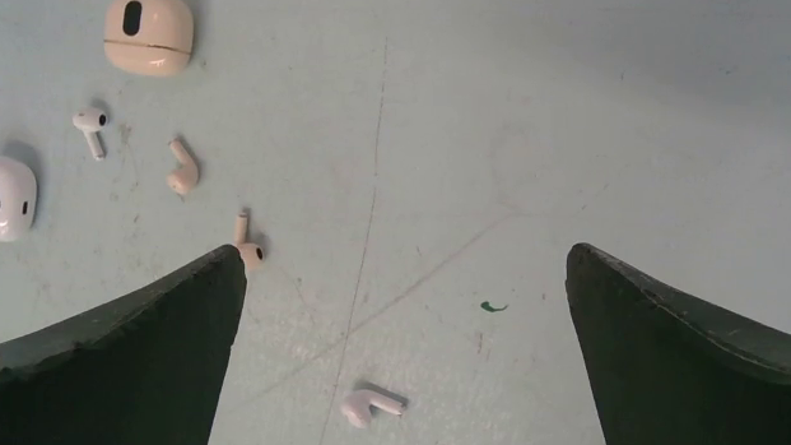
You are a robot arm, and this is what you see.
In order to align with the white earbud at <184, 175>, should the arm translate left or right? Left.
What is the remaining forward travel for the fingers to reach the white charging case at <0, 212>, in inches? Still 4.9 in.
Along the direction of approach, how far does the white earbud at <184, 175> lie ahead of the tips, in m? That'd be 0.117 m.
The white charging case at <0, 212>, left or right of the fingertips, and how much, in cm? It comes to 25.3 cm to the left.
